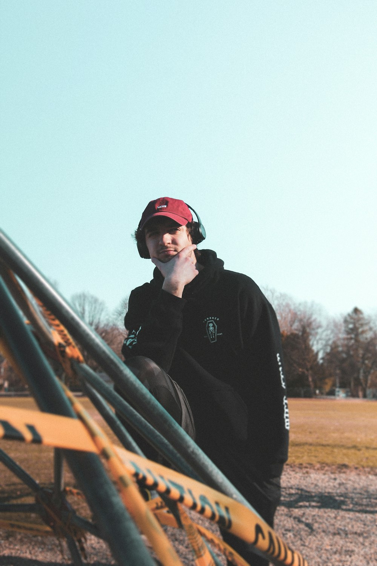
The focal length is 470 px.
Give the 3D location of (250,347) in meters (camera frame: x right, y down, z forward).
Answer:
(0.28, 0.29, 2.13)

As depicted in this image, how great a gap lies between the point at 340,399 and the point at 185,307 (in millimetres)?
44799

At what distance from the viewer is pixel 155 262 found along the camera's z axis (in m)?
2.30

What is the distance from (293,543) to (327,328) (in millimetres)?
54625

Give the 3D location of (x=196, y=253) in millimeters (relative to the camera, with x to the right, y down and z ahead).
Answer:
(45, -166, 2596)

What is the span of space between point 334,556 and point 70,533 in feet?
7.44

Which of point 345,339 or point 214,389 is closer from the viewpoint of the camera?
point 214,389

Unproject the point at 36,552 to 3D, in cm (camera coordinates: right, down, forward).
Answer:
(-101, 180, 313)

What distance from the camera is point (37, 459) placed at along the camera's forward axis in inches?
279

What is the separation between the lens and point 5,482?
5160mm

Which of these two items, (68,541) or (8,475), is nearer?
(68,541)

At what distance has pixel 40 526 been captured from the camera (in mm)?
1848

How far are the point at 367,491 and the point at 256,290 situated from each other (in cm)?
418

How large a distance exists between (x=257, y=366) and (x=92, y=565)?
186 cm

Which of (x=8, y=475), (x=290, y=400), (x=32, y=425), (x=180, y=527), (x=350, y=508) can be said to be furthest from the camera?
(x=290, y=400)

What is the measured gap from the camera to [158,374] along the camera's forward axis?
166 cm

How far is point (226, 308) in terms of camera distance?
85.8 inches

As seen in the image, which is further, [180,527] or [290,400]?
[290,400]

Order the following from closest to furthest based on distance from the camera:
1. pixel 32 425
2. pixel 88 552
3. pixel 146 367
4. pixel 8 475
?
pixel 32 425
pixel 146 367
pixel 88 552
pixel 8 475

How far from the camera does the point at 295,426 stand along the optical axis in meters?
12.9

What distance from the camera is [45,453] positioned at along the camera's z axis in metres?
7.84

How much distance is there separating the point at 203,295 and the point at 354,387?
57.2 m

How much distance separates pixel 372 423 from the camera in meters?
14.7
